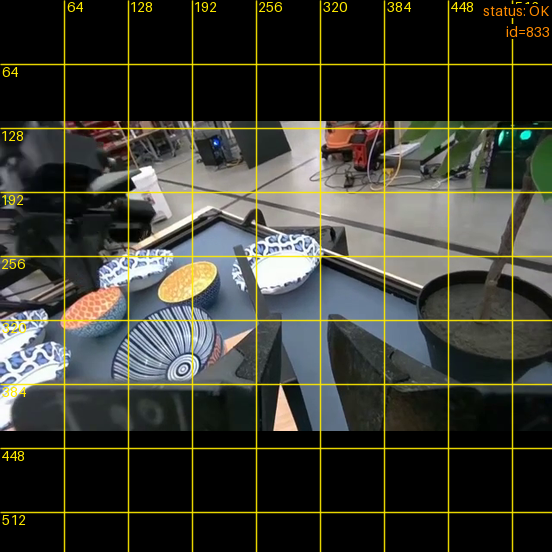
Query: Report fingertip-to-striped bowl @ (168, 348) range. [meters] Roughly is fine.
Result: 0.29 m
